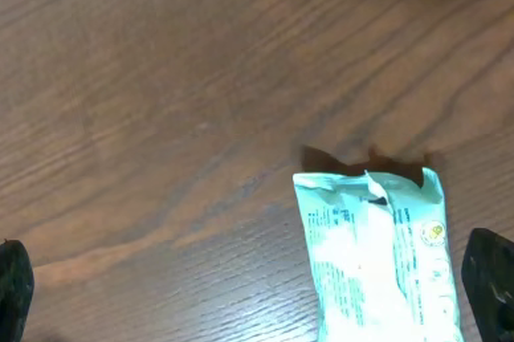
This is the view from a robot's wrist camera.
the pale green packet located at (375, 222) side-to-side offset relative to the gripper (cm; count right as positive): 7.0
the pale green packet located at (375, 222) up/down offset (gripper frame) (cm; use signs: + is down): 6.8
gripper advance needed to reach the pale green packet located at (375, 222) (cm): 10.5
